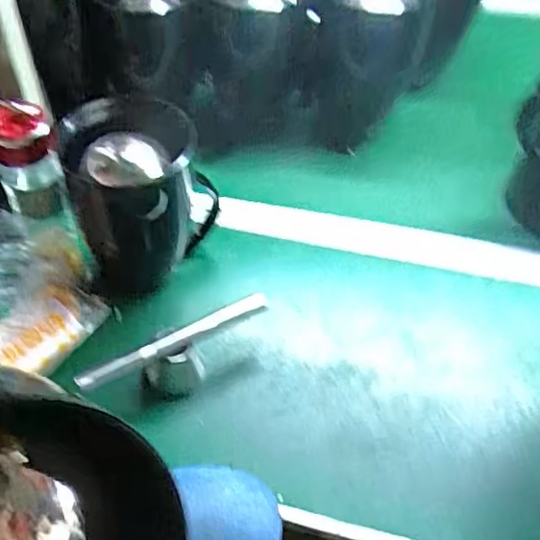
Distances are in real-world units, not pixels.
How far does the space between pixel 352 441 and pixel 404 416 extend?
65mm

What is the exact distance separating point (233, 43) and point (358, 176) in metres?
0.243

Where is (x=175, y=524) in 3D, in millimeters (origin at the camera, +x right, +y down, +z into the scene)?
(-36, 98, 226)

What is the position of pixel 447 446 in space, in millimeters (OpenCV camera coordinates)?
(171, 174, 618)

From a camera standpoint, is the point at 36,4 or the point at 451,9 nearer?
the point at 36,4

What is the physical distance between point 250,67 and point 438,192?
0.313 m

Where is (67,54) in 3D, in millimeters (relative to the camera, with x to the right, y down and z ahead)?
(-278, -293, 851)

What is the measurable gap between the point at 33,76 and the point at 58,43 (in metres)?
0.206

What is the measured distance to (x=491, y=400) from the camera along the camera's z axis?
0.652 meters

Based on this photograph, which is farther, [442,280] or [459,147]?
[459,147]

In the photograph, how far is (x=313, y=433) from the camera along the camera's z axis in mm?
602

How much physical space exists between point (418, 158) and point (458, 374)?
33.7cm

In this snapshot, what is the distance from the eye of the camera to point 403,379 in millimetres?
662

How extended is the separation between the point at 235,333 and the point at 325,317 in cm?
10.3

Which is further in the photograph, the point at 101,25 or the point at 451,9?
the point at 451,9

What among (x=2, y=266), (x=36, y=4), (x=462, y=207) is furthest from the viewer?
(x=462, y=207)

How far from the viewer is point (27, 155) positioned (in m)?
0.617

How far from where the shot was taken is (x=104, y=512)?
0.223 m

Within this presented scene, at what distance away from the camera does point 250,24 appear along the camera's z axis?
2.757 ft

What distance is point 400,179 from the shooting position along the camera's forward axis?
886 mm

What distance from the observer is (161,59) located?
2.810ft

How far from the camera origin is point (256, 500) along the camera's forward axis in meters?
0.464

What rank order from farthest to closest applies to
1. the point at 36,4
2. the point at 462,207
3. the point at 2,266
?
the point at 462,207 > the point at 36,4 > the point at 2,266
